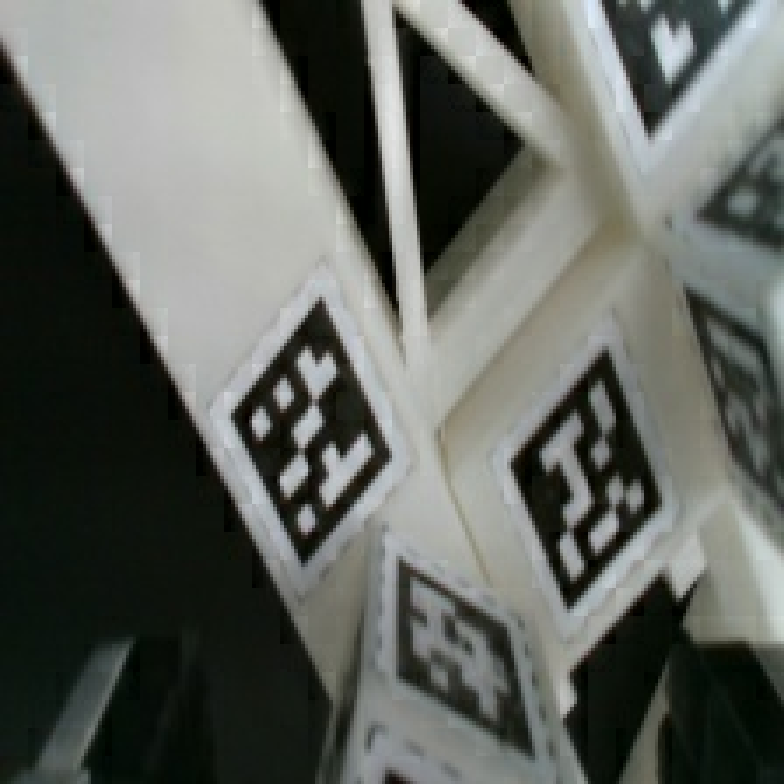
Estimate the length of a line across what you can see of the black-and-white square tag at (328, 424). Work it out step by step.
Real span ≈ 2.7 cm
Endpoints: (234, 464), (386, 400)
Span in the image = √((386 - 234)² + (464 - 400)²) = 165 px
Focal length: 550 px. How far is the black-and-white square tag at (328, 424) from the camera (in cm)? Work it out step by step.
Distance from the camera = focal length × real span / span in the image = 550 × 2.7 / 165 = 9.0 cm
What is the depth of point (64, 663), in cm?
19.1
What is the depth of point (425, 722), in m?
0.070
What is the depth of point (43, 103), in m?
0.087
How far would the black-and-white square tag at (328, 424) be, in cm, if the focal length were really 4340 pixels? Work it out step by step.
Distance from the camera = focal length × real span / span in the image = 4340 × 2.7 / 165 = 71.0 cm
